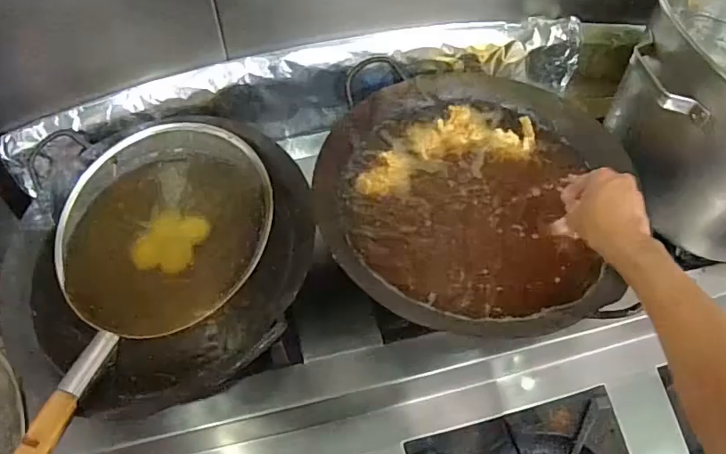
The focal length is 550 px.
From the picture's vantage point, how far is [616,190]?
513mm

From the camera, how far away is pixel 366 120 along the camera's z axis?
2.439 feet

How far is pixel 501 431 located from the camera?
0.682 m

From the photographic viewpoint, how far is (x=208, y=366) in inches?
21.72

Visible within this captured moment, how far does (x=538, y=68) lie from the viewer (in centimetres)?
82.7

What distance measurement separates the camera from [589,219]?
50.8cm

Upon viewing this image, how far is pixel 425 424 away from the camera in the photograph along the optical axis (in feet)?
2.598

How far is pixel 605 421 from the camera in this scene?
2.234ft

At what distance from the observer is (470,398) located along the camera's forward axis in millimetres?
803
